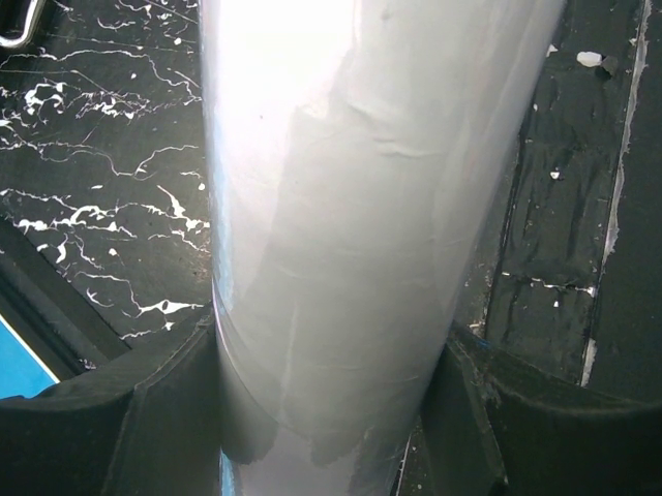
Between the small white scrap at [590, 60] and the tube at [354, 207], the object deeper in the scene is the small white scrap.
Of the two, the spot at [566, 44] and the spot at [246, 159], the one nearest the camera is the spot at [246, 159].
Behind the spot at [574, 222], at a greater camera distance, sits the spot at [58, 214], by 7.1 cm.
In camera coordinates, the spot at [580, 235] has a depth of 30.3 cm.
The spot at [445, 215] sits 7.5 cm from the camera.
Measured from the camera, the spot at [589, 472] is 4.9 cm away.
